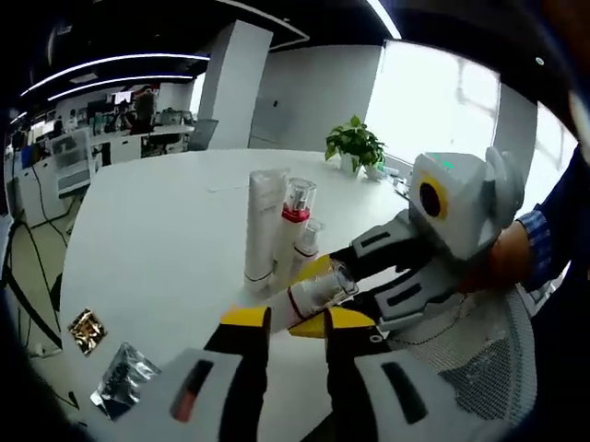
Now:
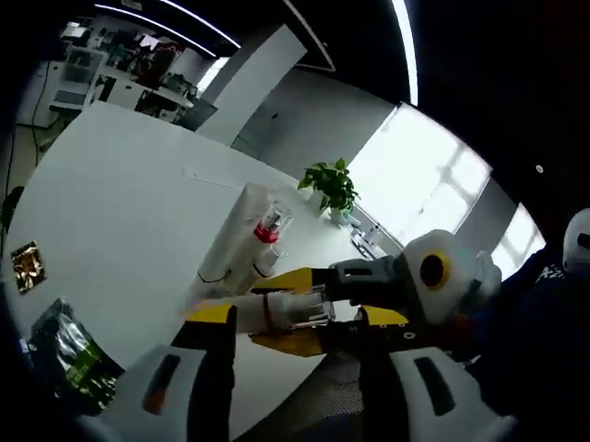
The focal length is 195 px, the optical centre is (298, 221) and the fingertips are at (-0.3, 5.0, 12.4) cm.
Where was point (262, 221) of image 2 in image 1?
[286, 203]
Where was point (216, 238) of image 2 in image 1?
[247, 237]
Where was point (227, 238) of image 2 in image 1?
[256, 234]
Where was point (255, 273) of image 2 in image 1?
[299, 255]
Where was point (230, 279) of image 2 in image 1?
[278, 269]
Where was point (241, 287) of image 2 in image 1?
[292, 275]
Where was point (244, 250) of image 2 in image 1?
[281, 237]
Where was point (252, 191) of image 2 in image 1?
[261, 179]
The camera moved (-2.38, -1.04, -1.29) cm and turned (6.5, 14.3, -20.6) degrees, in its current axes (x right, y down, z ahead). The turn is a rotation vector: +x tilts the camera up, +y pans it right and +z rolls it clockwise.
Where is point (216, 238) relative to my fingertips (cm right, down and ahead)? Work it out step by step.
In image 1: (247, 237)
Lens distortion: too large to triangulate
Estimated depth ~ 21.6 cm
Right of the camera ~ -9.7 cm
Down from the camera ~ 2.1 cm
Offset = (right, down, depth) - fingertips = (-9.7, 2.1, 21.6) - (-0.3, 5.0, 12.4) = (-9.4, -2.9, 9.2) cm
Would the fingertips close on that exact spot? no
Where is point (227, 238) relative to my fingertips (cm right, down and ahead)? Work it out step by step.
In image 1: (256, 234)
Lens distortion: too large to triangulate
Estimated depth ~ 21.2 cm
Right of the camera ~ -8.1 cm
Down from the camera ~ 2.0 cm
Offset = (right, down, depth) - fingertips = (-8.1, 2.0, 21.2) - (-0.3, 5.0, 12.4) = (-7.8, -3.0, 8.8) cm
Would the fingertips close on that exact spot? no
